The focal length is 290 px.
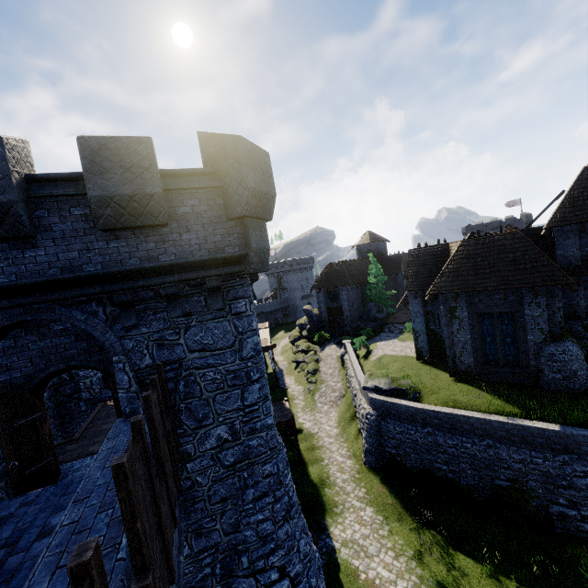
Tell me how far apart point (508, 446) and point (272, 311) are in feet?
219

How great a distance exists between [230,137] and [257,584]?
11274mm

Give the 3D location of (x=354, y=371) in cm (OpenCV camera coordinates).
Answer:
(538, 694, 2627)

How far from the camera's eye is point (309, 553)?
8516 millimetres

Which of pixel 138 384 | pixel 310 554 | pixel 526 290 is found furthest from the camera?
pixel 526 290

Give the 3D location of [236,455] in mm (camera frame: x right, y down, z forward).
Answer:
(-1526, 4285, 7812)

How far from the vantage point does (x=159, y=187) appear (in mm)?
6238

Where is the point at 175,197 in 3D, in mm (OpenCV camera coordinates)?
(-2737, -2247, 6816)

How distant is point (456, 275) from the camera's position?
18906 mm

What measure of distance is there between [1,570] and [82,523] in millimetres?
2317

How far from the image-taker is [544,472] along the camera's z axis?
517 inches

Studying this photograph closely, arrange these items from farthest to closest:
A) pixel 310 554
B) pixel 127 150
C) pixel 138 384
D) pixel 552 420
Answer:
pixel 552 420
pixel 310 554
pixel 138 384
pixel 127 150

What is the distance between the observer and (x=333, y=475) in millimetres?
19391

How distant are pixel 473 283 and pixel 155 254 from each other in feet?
59.5

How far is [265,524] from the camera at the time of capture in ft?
25.8

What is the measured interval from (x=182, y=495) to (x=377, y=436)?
1445cm

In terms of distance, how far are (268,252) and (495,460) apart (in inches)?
604

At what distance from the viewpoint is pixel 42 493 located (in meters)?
6.20

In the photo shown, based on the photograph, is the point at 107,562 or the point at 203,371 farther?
the point at 203,371

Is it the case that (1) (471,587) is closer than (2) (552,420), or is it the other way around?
(1) (471,587)

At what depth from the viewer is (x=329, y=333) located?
43469mm

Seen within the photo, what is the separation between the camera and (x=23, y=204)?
5.64 metres

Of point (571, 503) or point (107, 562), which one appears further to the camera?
point (571, 503)
